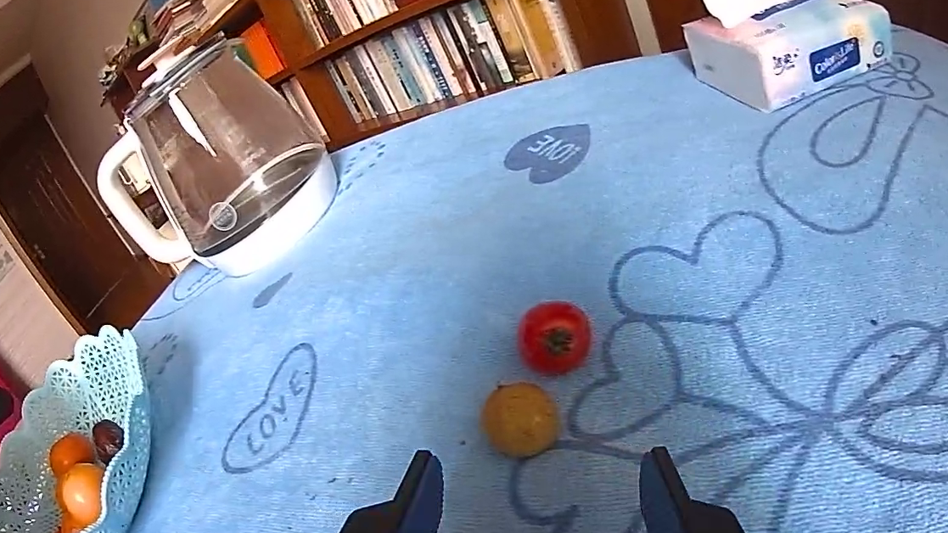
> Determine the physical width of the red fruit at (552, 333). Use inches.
My estimate is 1.1 in.
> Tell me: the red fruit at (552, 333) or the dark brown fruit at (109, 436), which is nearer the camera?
Looks like the red fruit.
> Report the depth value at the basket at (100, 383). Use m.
That's 0.290 m.
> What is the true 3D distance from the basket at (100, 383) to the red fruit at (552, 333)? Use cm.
It comes to 35.7 cm.
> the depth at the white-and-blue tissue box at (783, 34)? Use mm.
About 256 mm.
